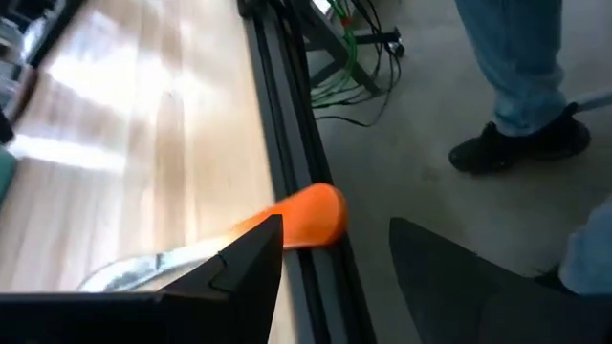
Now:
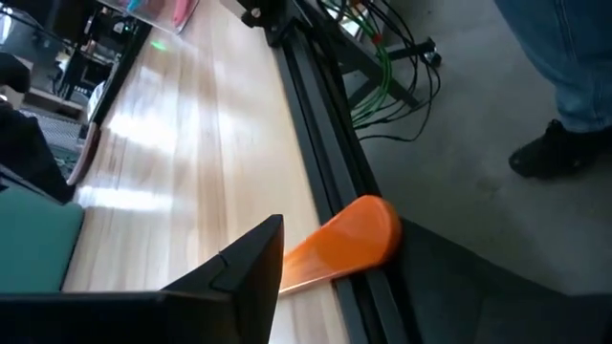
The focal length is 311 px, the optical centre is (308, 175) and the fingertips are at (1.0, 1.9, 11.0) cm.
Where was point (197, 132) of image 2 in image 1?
[157, 92]
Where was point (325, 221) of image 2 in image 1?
[280, 198]
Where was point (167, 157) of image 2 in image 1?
[122, 114]
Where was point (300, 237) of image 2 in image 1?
[256, 208]
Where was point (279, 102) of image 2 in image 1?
[245, 75]
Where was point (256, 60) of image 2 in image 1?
[225, 26]
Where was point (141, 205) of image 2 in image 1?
[88, 162]
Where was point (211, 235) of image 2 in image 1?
[168, 197]
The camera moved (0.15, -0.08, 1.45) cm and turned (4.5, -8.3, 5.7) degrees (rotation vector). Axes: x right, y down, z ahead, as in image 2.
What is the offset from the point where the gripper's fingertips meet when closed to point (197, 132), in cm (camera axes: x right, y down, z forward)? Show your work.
Match in image 1: (157, 92)
Lens distortion: small
Corrected for the turn = (157, 92) rotated by (-4.5, 8.3, -5.7) degrees = (205, 134)
Disparity in x = 205 - 197 = 8 px, too small to triangulate
Estimated depth ≈ 25.2 cm
Right of the camera = (x - centre x) × depth / focal length = (197 - 308) × 25.2 / 311 = -9.0 cm
Down from the camera = (y - centre y) × depth / focal length = (132 - 175) × 25.2 / 311 = -3.5 cm
From the fingertips = (right, down, depth) - fingertips = (-9.0, -3.5, 25.2) - (1.0, 1.9, 11.0) = (-10.0, -5.4, 14.2) cm
Between the fingers? no
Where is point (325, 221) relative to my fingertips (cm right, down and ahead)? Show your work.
Match in image 1: (280, 198)
Lens distortion: small
Corrected for the turn = (280, 198) rotated by (-4.5, 8.3, -5.7) degrees = (329, 223)
Disparity in x = 329 - 325 = 4 px, too small to triangulate
Estimated depth ≈ 12.2 cm
Right of the camera = (x - centre x) × depth / focal length = (325 - 308) × 12.2 / 311 = 0.7 cm
Down from the camera = (y - centre y) × depth / focal length = (221 - 175) × 12.2 / 311 = 1.8 cm
From the fingertips = (right, down, depth) - fingertips = (0.7, 1.8, 12.2) - (1.0, 1.9, 11.0) = (-0.3, -0.1, 1.2) cm
Between the fingers? maybe
